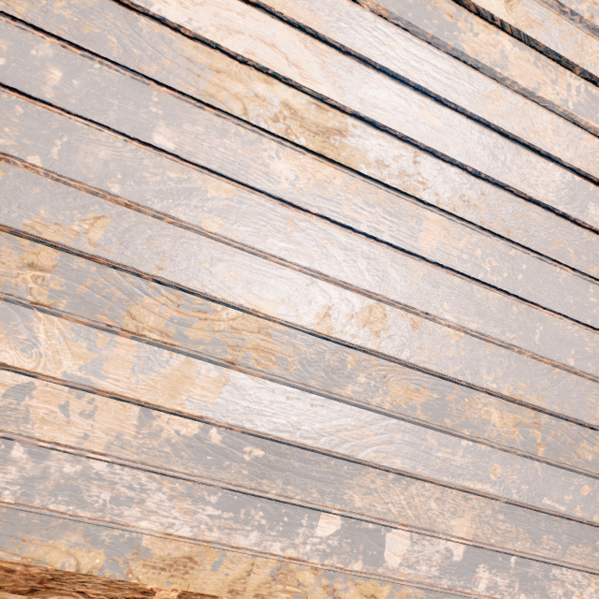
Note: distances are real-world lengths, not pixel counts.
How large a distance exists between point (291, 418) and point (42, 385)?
0.86 metres

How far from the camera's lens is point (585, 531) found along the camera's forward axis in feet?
4.60

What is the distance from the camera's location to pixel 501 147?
1294 mm

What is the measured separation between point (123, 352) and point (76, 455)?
0.38 metres

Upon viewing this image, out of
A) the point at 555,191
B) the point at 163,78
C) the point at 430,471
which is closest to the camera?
the point at 163,78

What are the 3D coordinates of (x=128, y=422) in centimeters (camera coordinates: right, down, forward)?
(-60, 43, 105)

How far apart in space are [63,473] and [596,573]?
7.61ft

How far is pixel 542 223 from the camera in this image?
1334 millimetres

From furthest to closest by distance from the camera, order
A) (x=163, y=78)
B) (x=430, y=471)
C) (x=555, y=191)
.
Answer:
(x=555, y=191) > (x=430, y=471) > (x=163, y=78)

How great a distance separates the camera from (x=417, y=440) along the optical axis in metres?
1.24

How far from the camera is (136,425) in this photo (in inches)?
41.3

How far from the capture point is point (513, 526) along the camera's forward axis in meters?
1.32

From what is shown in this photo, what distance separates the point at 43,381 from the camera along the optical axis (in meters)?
1.00

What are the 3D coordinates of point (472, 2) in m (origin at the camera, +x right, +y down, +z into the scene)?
(0.72, -1.24, 1.25)

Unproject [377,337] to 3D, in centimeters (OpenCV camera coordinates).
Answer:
(31, 15, 120)

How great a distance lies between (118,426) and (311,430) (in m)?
0.69

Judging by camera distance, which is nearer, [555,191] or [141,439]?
[141,439]

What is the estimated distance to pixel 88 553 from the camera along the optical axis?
40.4 inches

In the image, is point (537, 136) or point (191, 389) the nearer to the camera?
point (191, 389)

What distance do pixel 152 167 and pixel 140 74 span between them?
1.02 feet

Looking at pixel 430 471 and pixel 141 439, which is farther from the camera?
pixel 430 471

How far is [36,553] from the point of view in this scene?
1.00m

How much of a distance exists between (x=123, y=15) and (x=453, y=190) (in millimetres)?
1372
